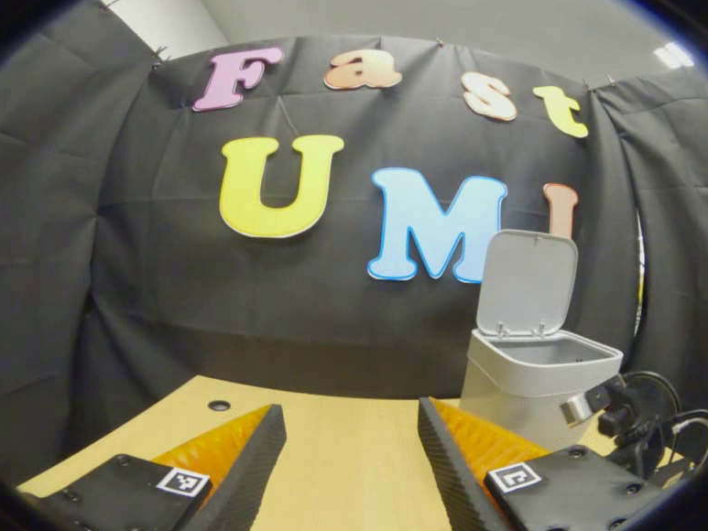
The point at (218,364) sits 72.7 cm from the camera.
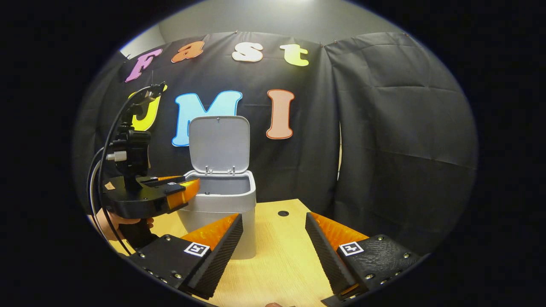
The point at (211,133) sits 35.7 cm from the camera.
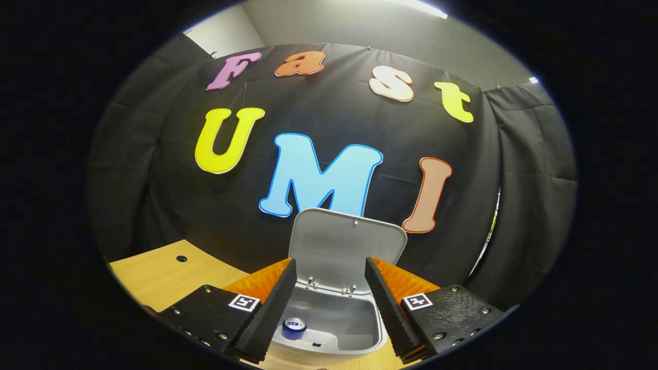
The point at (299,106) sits 47.6 cm from the camera.
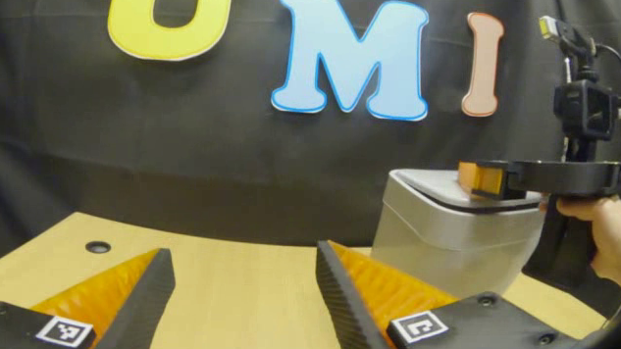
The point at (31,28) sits 47.2 cm from the camera.
